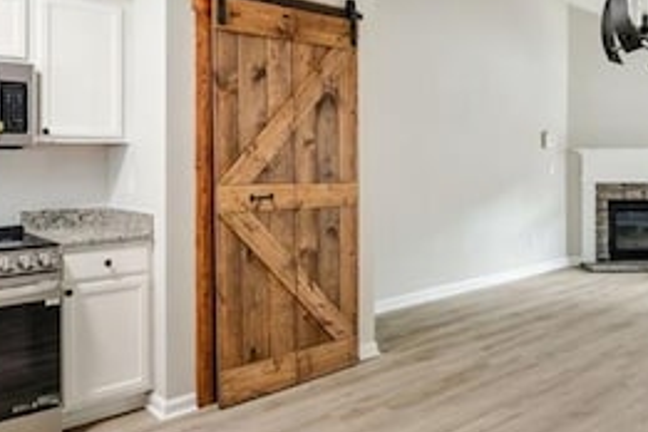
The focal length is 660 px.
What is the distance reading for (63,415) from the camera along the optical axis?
11.3ft

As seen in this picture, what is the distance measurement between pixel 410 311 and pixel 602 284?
229 centimetres

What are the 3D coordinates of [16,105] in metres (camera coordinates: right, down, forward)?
(-1.45, -0.55, 3.31)

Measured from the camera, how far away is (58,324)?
333 cm

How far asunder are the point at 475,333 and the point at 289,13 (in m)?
2.69

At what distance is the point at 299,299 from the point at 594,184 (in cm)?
483

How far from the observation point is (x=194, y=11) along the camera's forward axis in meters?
3.54

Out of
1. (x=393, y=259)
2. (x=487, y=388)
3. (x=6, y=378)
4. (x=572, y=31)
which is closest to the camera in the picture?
(x=6, y=378)

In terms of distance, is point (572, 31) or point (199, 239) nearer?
point (199, 239)

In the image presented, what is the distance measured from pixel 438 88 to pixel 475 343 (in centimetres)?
236

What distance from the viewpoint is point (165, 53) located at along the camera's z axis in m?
3.48

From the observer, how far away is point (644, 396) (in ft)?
11.9

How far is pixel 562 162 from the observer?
746 cm

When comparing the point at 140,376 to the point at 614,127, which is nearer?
the point at 140,376

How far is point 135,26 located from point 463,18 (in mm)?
3357

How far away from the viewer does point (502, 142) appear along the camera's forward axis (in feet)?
21.5

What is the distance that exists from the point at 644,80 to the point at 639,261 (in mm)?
2162

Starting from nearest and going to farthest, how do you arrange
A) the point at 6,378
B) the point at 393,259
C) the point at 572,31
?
the point at 6,378 → the point at 393,259 → the point at 572,31

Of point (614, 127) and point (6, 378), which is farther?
point (614, 127)

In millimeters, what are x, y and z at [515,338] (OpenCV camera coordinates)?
(1414, 877, 4790)

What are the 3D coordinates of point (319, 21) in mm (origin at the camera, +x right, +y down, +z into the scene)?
(-15, -1222, 4028)

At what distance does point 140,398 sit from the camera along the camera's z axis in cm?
377

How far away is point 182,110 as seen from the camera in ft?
11.7
